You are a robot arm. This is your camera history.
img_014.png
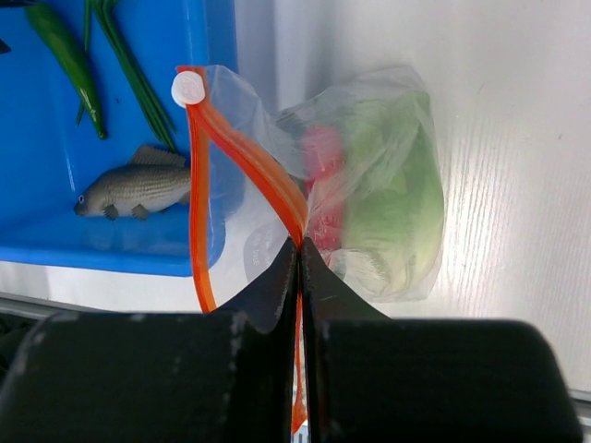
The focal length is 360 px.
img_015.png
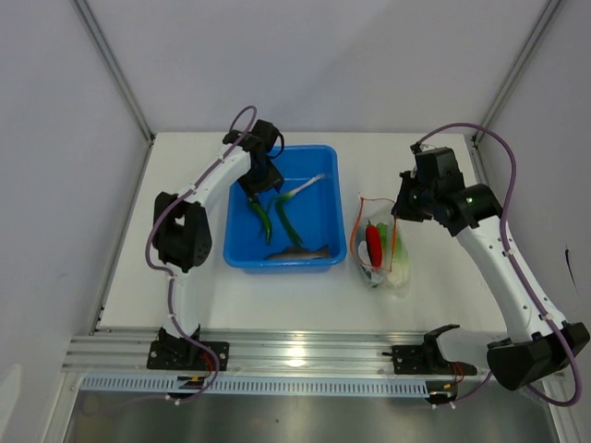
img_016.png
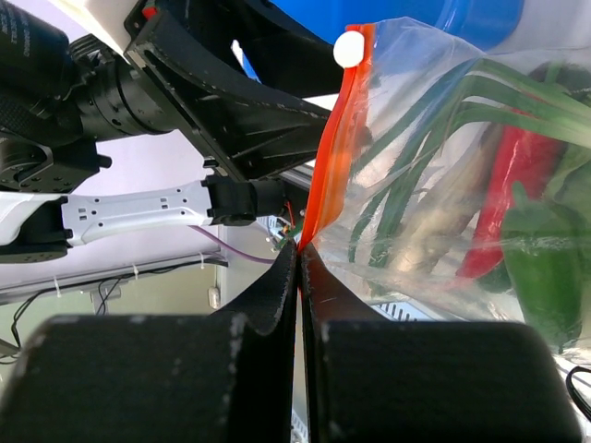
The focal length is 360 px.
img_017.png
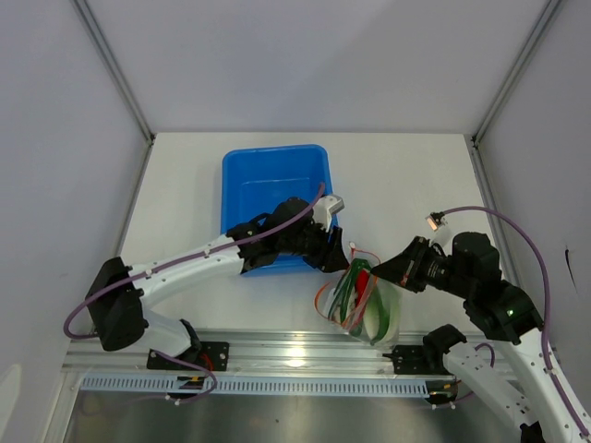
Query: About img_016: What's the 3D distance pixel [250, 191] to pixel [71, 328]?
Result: Best guess: 55.7cm.
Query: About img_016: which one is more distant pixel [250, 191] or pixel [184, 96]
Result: Pixel [250, 191] sits farther back.
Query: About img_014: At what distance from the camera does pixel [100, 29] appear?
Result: Roughly 43.2cm from the viewpoint.
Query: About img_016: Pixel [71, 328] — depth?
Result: Around 3.9cm.
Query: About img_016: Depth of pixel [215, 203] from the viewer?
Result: The camera is 56.1cm from pixel [215, 203].
